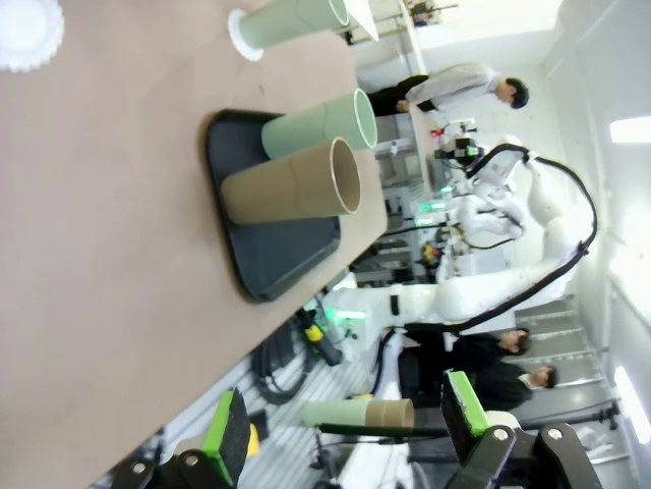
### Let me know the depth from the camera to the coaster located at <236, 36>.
Roughly 50.0 centimetres.

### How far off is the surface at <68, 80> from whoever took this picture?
Roughly 25.4 centimetres.

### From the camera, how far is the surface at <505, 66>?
Roughly 402.3 centimetres.

